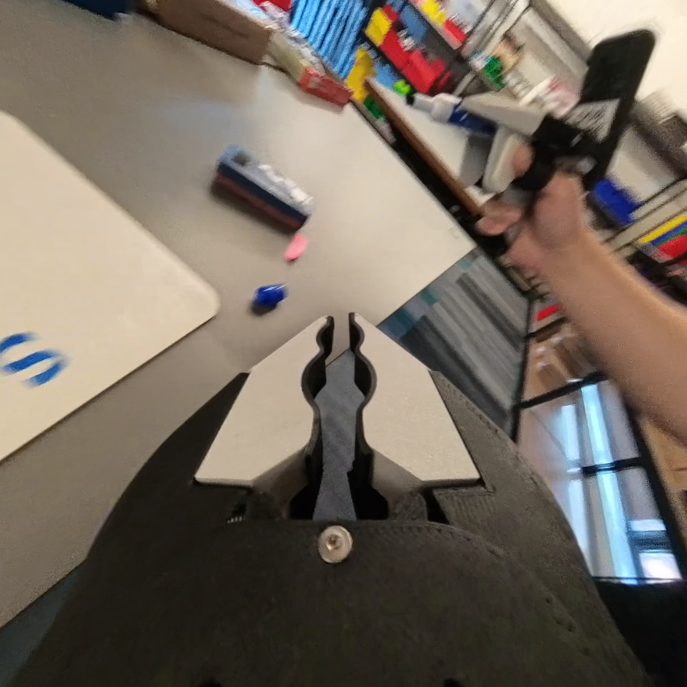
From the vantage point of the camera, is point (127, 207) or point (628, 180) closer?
point (127, 207)

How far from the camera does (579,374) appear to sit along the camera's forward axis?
2.524 m

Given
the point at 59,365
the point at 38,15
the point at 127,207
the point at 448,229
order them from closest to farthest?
the point at 59,365
the point at 127,207
the point at 38,15
the point at 448,229

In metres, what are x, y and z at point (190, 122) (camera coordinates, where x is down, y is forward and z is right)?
(-0.272, 0.355, -0.189)

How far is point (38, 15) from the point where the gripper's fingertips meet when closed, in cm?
48.4

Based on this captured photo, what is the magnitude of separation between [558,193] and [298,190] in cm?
27.5

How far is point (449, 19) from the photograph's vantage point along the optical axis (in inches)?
121.00

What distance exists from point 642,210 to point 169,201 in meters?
4.924

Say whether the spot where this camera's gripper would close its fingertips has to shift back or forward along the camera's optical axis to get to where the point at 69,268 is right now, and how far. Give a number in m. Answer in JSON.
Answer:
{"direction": "forward", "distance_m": 0.039}

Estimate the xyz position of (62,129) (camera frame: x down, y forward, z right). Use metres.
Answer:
(-0.182, 0.245, -0.239)

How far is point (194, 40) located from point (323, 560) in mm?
740

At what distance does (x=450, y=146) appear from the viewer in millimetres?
1315

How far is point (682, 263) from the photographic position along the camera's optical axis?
7.114ft

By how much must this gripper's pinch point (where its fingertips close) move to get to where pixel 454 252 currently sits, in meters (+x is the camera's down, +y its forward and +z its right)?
(-0.203, 0.532, 0.265)

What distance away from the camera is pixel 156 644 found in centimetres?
4.0

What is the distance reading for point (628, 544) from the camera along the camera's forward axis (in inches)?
61.46

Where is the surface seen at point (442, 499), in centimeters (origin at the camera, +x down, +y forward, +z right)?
(3.3, 6.0, 2.1)

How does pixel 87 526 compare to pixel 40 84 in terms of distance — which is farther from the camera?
pixel 40 84

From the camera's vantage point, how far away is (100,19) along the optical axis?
1.188 feet

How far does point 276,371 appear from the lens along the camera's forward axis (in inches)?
3.78

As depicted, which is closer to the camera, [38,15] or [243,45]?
[38,15]

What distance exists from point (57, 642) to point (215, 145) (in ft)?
1.466

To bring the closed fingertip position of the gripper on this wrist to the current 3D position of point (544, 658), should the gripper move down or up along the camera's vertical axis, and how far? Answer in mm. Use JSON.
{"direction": "down", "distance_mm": 57}

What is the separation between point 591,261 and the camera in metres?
0.275

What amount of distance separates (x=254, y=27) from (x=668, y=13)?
467.8cm

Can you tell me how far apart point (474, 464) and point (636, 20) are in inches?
198.74

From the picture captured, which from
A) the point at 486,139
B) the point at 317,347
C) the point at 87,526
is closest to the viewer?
the point at 317,347
